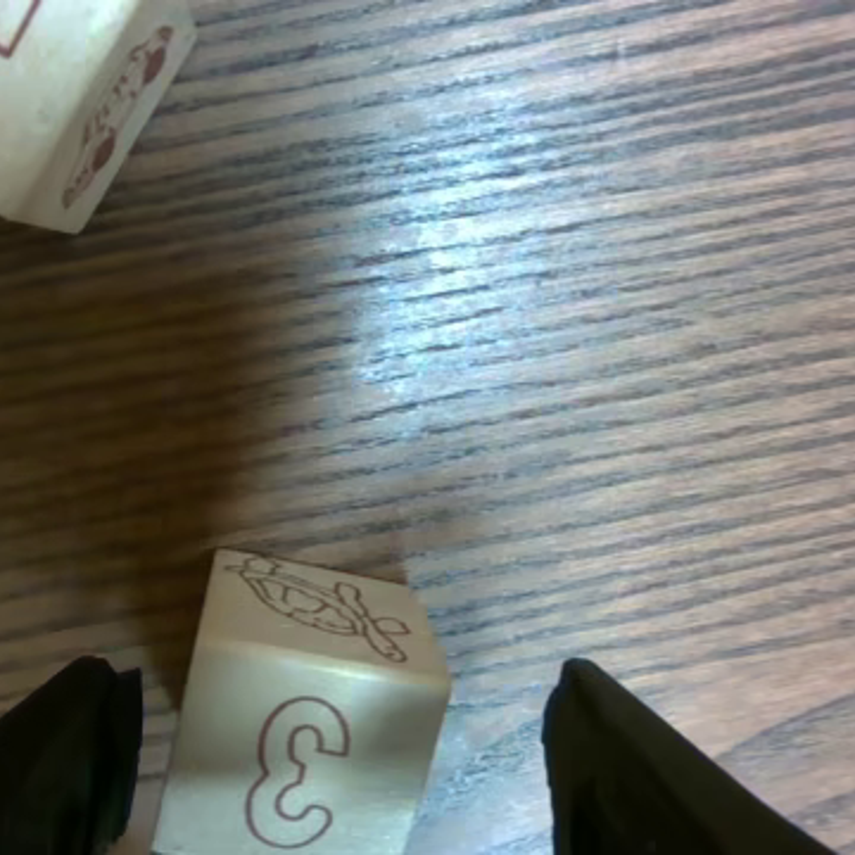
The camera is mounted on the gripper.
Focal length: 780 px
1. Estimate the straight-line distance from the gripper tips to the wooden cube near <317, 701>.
about 0.009m
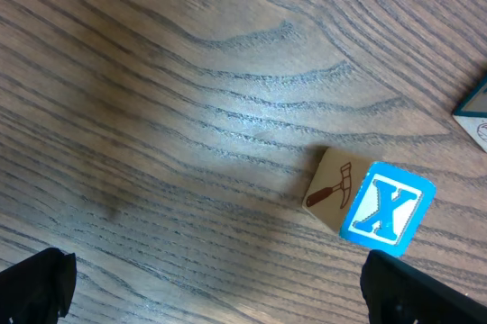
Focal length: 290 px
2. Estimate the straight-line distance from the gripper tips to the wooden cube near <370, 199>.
about 0.064m
